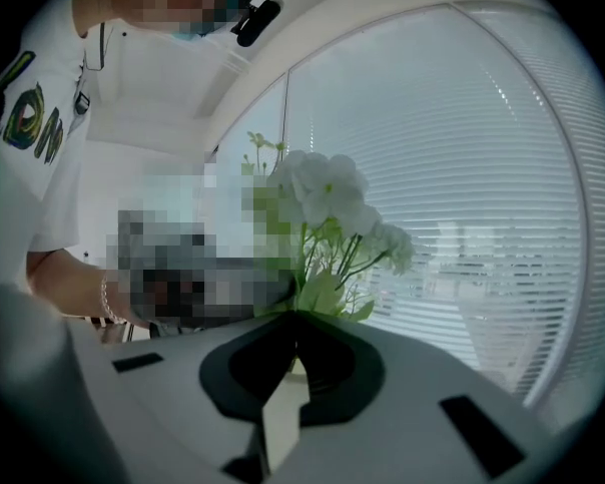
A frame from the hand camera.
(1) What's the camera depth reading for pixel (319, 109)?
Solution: ~56.5 centimeters
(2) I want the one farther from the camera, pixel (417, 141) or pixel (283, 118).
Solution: pixel (283, 118)
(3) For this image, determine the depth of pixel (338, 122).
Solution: ~50.5 centimeters
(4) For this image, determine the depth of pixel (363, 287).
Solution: ~45.4 centimeters
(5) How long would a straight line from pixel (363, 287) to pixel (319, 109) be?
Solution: ~77.8 centimeters
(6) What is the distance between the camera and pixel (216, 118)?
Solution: ~174.0 centimeters
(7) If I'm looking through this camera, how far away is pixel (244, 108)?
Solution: ~106.4 centimeters
